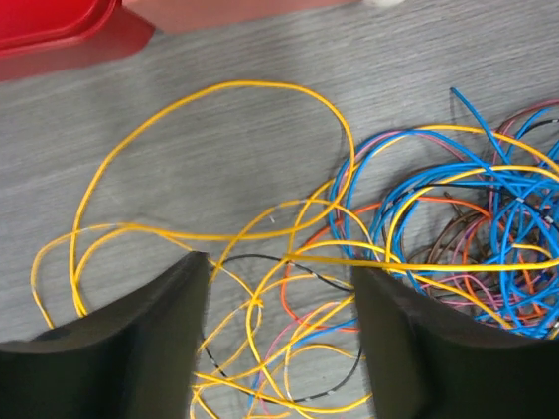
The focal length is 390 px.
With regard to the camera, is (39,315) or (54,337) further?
(39,315)

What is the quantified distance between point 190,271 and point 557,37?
20.7cm

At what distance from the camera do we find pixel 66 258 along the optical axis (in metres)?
0.204

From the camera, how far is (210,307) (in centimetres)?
21.6

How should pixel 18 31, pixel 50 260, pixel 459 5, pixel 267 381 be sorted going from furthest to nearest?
pixel 267 381 → pixel 50 260 → pixel 459 5 → pixel 18 31

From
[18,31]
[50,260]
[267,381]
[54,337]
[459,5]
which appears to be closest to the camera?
[54,337]

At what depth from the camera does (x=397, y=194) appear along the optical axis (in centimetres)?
19.4

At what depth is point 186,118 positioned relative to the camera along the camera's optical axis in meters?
0.188

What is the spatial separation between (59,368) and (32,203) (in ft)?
0.575

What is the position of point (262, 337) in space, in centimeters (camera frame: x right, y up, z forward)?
(-1.0, -7.3, 22.3)

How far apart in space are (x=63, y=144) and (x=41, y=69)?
3.5cm

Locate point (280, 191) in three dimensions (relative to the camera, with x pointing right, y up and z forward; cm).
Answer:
(0.1, 0.9, 20.1)

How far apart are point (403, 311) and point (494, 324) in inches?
6.54

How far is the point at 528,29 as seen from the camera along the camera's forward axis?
18.6cm

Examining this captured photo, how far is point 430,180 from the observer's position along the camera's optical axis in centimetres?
19.4

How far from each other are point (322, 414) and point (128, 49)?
0.230m

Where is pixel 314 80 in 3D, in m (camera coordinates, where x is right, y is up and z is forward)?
(0.017, 0.062, 0.187)

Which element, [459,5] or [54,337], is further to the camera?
[459,5]

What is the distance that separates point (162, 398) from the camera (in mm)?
89

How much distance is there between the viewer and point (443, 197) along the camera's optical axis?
206 millimetres

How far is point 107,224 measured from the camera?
0.656 ft
